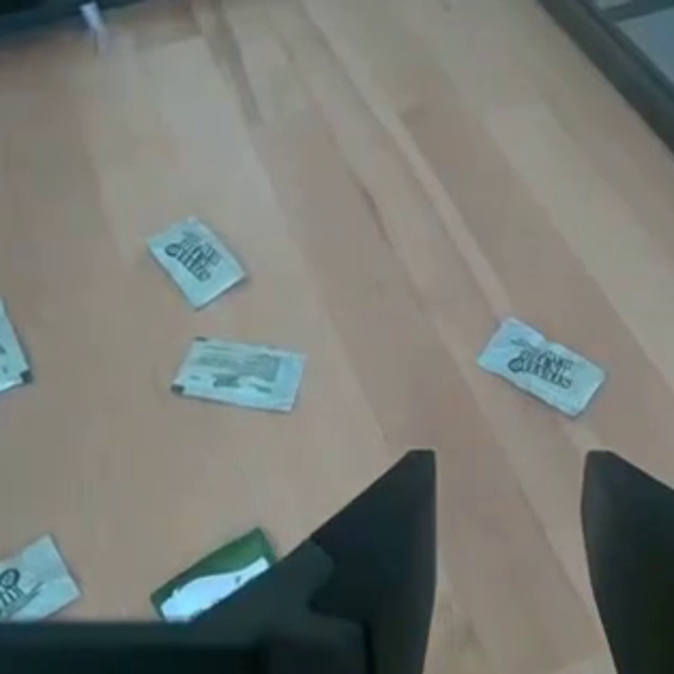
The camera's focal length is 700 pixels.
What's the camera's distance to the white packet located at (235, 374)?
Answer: About 352 mm from the camera.
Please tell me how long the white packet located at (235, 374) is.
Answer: 62 mm.
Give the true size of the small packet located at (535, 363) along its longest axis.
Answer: Somewhere around 59 mm.
